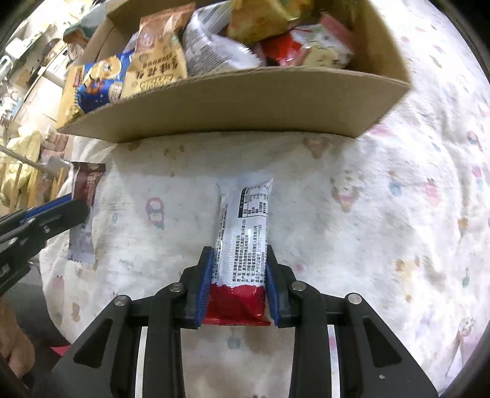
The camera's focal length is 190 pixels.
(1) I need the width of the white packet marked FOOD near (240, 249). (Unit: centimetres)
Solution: roughly 3.0 centimetres
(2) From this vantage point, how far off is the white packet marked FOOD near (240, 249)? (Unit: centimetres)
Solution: roughly 10.3 centimetres
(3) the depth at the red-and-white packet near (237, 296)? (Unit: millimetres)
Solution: roughly 91 millimetres
